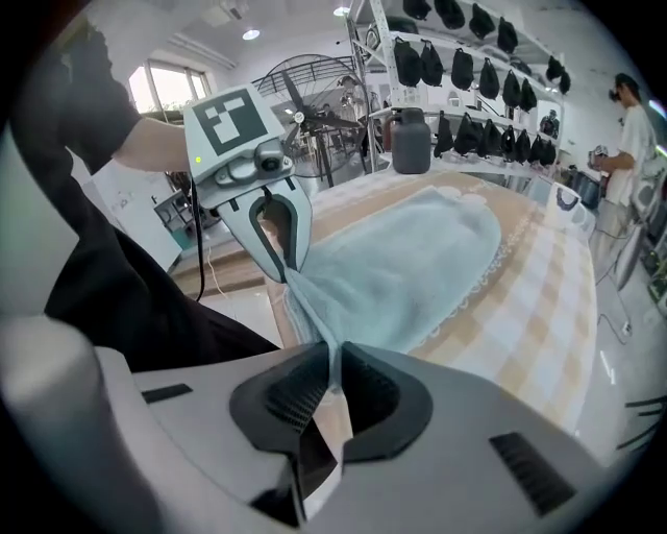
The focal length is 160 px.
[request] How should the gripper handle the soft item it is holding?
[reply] Keep a gentle, steady pinch on its edge and avoid pulling hard against the other gripper.
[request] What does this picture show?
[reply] Two grippers hold a light blue cloth over a table with a checked covering, in a bright room with a fan, shelves and a person in the background.
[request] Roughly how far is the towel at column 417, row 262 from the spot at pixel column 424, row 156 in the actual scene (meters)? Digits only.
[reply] 0.484
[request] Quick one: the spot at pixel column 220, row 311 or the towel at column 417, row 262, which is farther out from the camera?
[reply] spot at pixel column 220, row 311
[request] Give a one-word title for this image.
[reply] Teamwork
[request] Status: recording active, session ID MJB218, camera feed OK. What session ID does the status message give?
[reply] The session ID is MJB218.
